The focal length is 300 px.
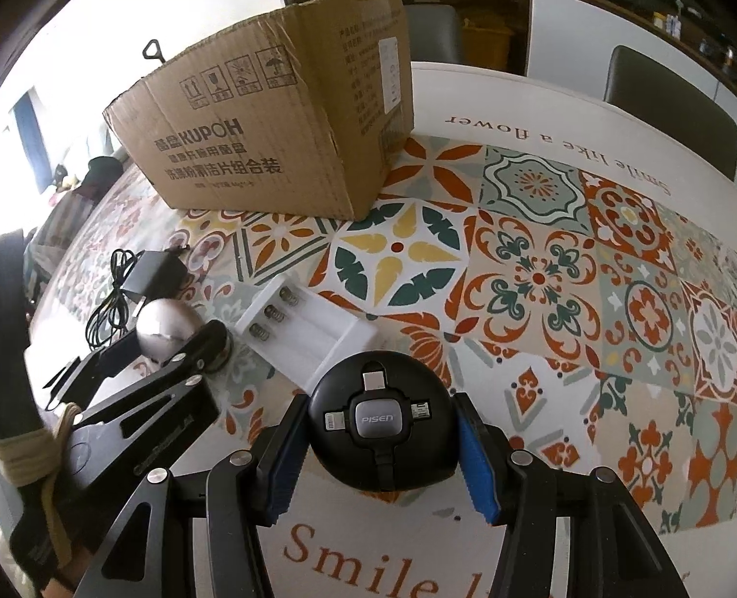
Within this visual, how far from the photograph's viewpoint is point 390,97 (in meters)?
0.18

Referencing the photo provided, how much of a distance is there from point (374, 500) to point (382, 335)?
86 millimetres

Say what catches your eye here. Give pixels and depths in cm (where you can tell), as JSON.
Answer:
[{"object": "patterned tablecloth", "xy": [571, 280], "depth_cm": 15.8}, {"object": "round black PISEN cable hub", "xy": [381, 421]}, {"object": "dark chair", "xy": [669, 101]}]

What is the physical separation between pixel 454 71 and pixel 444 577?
0.59m

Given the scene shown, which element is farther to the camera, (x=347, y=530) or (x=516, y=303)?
(x=516, y=303)

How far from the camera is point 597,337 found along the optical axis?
137 millimetres

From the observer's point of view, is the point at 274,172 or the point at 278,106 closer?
the point at 278,106

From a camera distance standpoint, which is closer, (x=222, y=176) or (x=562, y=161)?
(x=222, y=176)

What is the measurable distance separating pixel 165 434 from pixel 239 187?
186 mm

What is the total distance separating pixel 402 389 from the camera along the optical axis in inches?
3.95

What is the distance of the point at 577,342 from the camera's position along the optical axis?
0.14m

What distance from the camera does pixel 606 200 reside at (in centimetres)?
19.1

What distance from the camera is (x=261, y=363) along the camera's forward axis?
16.3cm

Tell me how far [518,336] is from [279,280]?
139mm

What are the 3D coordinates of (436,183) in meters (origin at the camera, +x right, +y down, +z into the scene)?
(0.051, -0.091, 0.218)

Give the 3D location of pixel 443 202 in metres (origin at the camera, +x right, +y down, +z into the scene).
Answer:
(0.053, -0.071, 0.206)

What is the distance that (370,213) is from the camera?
21.1cm

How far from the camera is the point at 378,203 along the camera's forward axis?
0.21 m
